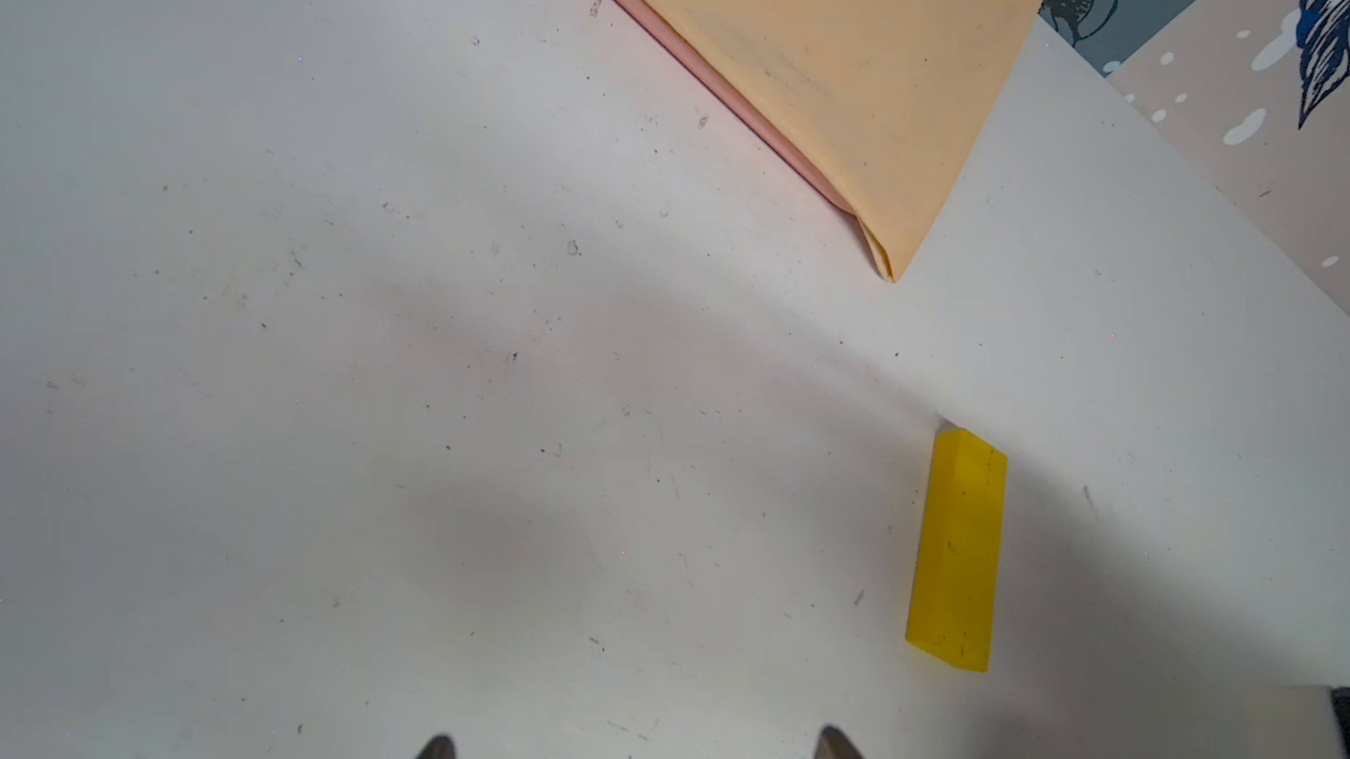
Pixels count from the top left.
A grasp on the yellow block near [964, 492] requires a jaw opening of about 3.3 cm.
The overall length of the yellow block near [964, 492] works out to 9.2 cm.
